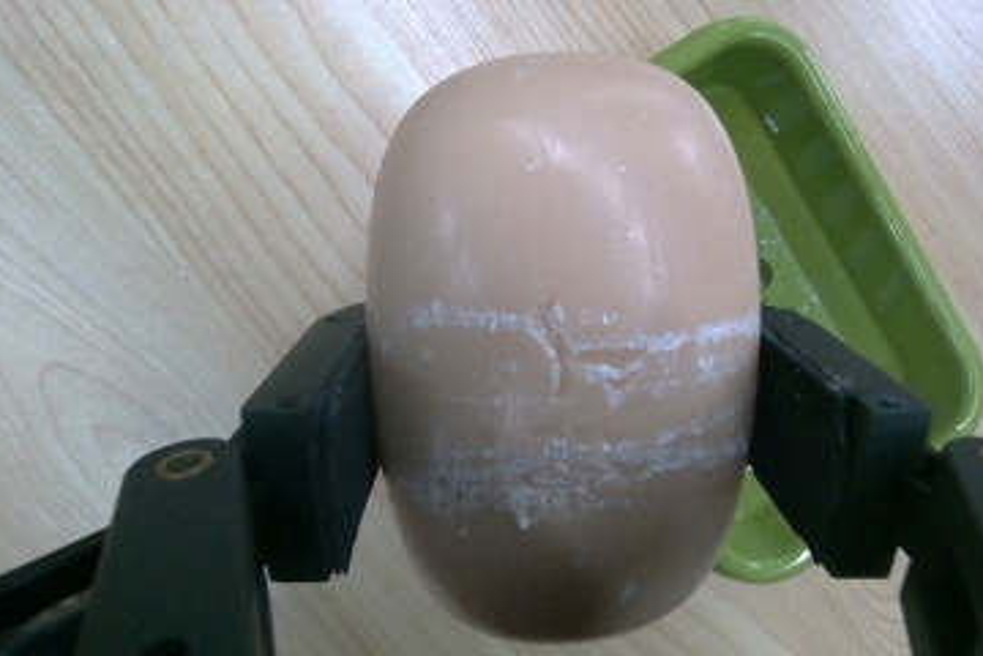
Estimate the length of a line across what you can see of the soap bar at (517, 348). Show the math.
Real size ≈ 5.3 cm
Opposite edges: (369, 348), (754, 348)
Apparent size = 754 - 369 = 385 px
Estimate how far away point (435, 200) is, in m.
0.074
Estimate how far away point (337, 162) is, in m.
0.168
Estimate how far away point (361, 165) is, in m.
0.169
